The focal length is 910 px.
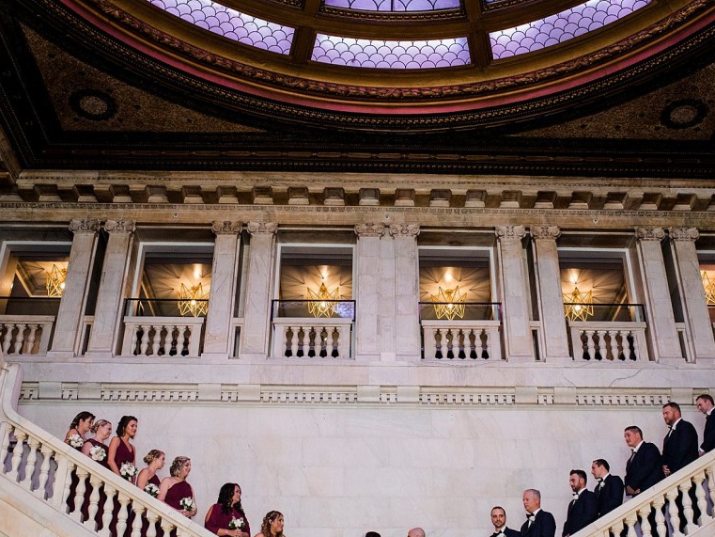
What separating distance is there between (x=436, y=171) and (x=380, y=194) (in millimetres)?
855

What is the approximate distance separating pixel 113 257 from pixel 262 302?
2.19 metres

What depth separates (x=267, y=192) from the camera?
501 inches

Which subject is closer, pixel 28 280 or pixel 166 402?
pixel 166 402

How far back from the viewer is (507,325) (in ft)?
38.1

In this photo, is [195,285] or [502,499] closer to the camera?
[502,499]

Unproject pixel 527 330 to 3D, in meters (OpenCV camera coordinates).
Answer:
(2.18, 0.80, 11.59)

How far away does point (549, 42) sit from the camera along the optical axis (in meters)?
12.2

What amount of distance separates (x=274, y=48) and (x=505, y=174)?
11.9 ft

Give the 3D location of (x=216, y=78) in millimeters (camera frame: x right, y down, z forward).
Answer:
(-1851, -2495, 12075)

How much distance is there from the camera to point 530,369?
11.2 meters

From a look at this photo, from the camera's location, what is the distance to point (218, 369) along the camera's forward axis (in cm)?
1115

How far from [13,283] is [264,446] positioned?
192 inches

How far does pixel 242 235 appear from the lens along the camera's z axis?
41.6 ft

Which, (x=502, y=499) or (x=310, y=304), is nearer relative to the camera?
(x=502, y=499)

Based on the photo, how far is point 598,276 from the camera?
13.5 metres

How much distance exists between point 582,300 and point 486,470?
426 centimetres

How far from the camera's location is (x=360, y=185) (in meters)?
12.6

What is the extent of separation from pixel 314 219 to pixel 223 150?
1584mm

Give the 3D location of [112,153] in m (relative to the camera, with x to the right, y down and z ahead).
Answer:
(-3.40, -1.59, 12.77)

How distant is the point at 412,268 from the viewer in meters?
12.1
